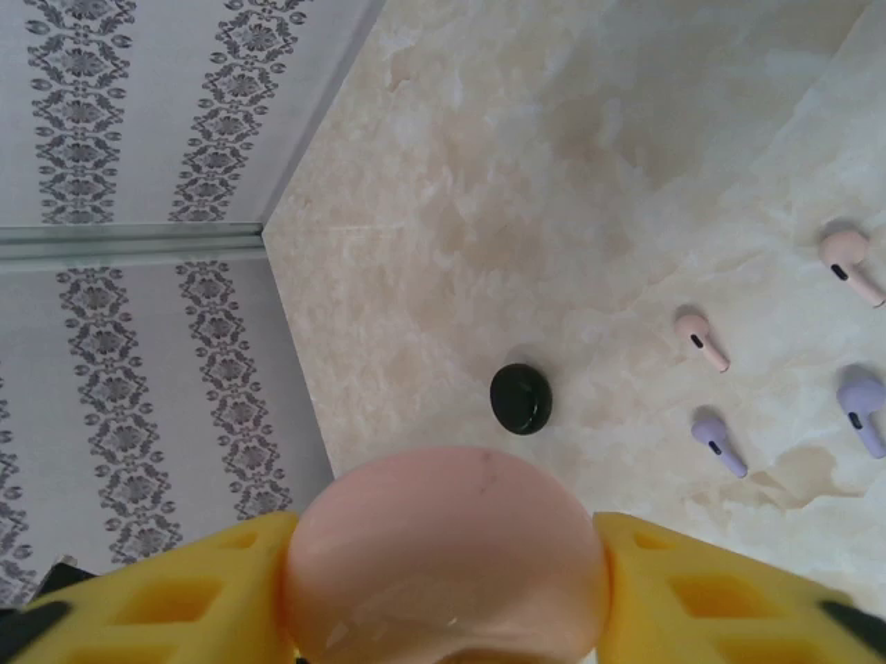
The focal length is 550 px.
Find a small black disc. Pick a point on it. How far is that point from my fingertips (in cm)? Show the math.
Where the fingertips would meet: pixel (447, 543), depth ≈ 9.3 cm
Small black disc: pixel (521, 399), depth ≈ 36.3 cm
Forward = object depth - fingertip depth = 36.3 - 9.3 = 27.0 cm
Right of the fingertips ≈ 5.1 cm
Down from the fingertips ≈ 0.5 cm
Total distance = sqrt(forward^2 + right^2 + down^2) = sqrt(27.0^2 + 5.1^2 + 0.5^2) = 27.5 cm
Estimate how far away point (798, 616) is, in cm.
6.1
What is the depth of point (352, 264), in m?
0.551
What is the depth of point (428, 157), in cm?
43.1
